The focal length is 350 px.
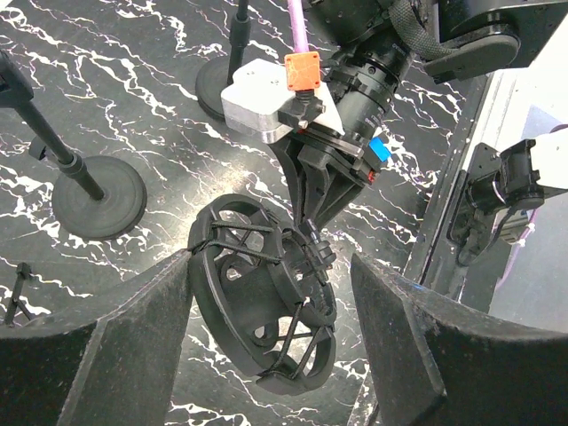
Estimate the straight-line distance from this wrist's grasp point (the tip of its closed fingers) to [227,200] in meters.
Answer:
0.03

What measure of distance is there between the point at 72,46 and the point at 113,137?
6.15 inches

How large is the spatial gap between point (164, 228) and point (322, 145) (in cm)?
30.3

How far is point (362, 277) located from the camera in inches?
5.09

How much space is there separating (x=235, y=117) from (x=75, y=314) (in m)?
0.15

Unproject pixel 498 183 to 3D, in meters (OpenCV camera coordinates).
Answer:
(0.337, -0.050, 0.525)

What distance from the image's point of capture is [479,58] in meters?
0.22

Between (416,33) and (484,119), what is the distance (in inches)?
20.20

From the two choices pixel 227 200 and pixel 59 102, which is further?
pixel 59 102

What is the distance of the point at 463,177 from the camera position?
1.953 ft

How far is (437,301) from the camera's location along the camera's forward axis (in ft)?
0.30

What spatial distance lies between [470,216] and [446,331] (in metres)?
0.58

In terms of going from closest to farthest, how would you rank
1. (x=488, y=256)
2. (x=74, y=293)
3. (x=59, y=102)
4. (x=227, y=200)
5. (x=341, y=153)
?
1. (x=227, y=200)
2. (x=341, y=153)
3. (x=74, y=293)
4. (x=59, y=102)
5. (x=488, y=256)

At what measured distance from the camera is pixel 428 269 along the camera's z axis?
54.6 centimetres

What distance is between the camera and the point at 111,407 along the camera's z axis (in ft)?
0.24

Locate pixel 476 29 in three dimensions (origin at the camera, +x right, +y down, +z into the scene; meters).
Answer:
(0.124, -0.116, 0.214)

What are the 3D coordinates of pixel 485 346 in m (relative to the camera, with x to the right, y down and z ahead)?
(0.033, 0.021, 0.055)

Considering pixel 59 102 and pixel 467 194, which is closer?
pixel 59 102

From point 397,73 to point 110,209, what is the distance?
372 millimetres

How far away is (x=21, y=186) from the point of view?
44.6 cm

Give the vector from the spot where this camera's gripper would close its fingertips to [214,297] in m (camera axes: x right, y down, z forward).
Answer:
(-0.020, 0.010, -0.028)

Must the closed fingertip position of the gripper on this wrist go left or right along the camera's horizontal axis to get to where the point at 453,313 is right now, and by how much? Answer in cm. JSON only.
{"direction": "right", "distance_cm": 4.3}

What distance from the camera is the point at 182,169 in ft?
1.63

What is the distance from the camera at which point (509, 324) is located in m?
0.07

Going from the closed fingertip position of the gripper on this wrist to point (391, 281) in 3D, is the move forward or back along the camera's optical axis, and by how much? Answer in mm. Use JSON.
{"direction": "back", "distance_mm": 44}

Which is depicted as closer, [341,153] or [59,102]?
[341,153]

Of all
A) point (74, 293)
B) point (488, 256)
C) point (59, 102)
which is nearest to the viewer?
point (74, 293)
